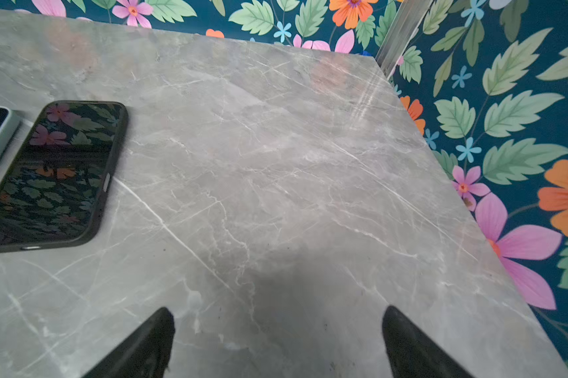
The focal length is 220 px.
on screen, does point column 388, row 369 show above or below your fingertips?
Below.
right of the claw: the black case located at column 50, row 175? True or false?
False.
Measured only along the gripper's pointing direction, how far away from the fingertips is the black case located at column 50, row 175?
0.111 metres.
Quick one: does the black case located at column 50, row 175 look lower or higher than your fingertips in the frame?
Higher.
